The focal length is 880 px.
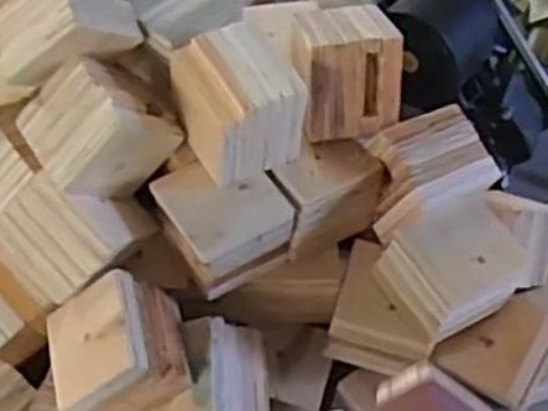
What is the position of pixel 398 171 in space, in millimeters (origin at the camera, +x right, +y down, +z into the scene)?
(113, -31, 792)

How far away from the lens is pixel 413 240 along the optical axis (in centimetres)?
75.7

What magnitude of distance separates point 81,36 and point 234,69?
0.439 ft

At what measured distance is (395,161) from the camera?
0.79m

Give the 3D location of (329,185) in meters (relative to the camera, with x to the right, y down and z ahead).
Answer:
(0.050, -0.018, 0.792)

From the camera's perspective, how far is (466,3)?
1039 millimetres

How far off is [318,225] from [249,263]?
7.2 centimetres

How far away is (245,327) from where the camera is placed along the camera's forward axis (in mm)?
844

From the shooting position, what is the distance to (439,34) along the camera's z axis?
0.99m

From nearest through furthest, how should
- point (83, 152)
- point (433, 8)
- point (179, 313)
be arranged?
point (83, 152), point (179, 313), point (433, 8)

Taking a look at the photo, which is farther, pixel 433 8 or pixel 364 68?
pixel 433 8

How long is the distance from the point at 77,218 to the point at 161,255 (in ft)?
0.37

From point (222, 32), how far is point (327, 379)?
35.2 centimetres

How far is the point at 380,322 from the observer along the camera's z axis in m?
0.81

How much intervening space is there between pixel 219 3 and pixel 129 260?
254 millimetres

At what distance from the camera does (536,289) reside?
91.8 cm

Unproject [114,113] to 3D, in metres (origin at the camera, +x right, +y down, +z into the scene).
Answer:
(-0.130, -0.075, 0.713)

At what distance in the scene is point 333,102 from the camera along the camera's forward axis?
2.561 feet

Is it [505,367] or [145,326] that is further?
[505,367]

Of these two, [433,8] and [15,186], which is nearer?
[15,186]

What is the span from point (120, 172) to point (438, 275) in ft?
0.94

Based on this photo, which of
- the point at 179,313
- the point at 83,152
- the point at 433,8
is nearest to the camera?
the point at 83,152

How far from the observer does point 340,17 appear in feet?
2.66
